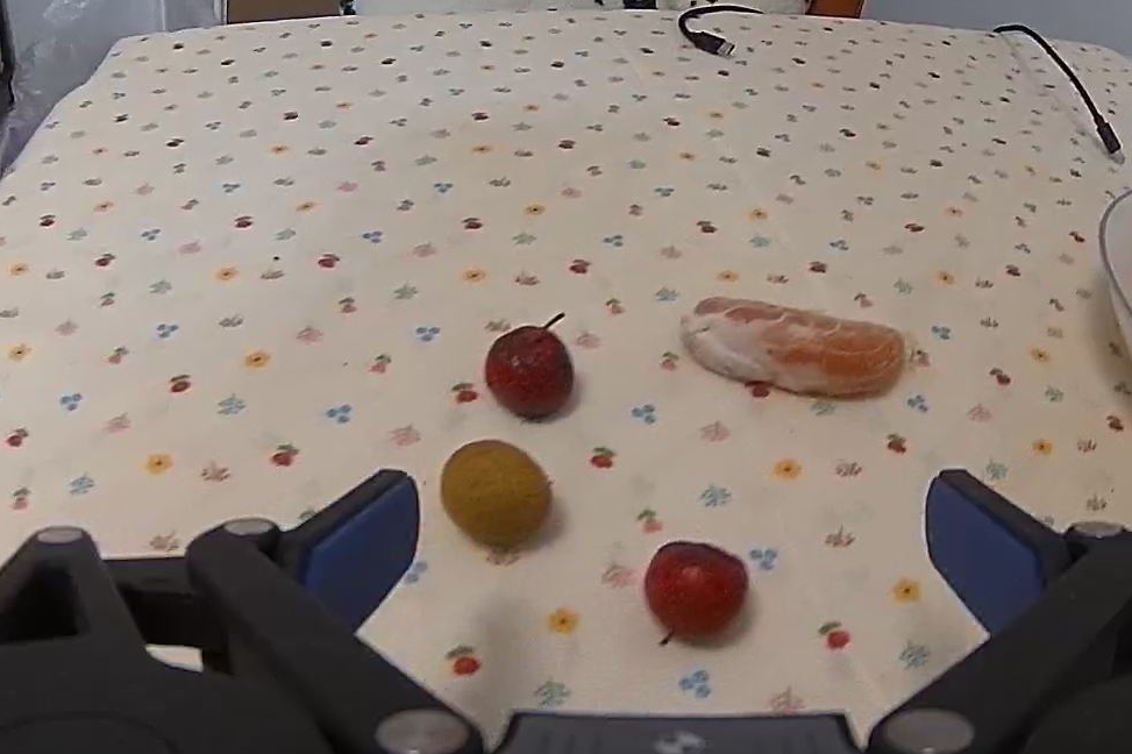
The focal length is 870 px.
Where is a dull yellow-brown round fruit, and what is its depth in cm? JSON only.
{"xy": [496, 493], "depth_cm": 19.5}
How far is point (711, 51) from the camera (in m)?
0.476
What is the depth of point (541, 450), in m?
0.233
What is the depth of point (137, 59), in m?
0.391
